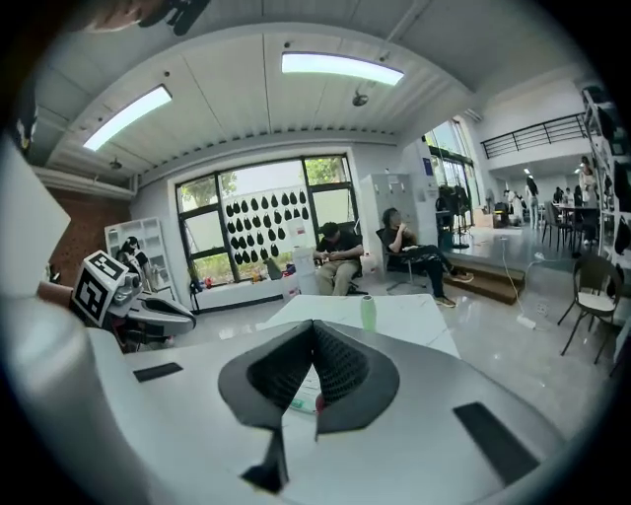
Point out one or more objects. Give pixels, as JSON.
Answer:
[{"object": "pack", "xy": [299, 402]}]

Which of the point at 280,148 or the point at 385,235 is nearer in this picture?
the point at 385,235

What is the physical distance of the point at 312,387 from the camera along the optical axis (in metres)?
0.268

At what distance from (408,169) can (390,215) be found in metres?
2.007

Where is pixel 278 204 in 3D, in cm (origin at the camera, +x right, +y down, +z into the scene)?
(-72.0, -86.4, 275.2)

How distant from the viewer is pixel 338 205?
3.027 metres

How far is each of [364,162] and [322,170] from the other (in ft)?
2.837

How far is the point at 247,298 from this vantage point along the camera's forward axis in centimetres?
248.9

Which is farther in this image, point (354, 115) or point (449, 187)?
point (449, 187)

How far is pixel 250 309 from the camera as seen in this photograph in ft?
7.828

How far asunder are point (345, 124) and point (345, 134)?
0.655 feet

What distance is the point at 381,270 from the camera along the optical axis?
2.564 metres

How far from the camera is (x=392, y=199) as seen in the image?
2382 millimetres

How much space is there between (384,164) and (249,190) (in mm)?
2820

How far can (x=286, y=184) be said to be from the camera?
2.745 meters

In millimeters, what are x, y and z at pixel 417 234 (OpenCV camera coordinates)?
(1962, -295, 2545)

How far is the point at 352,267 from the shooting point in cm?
185.2
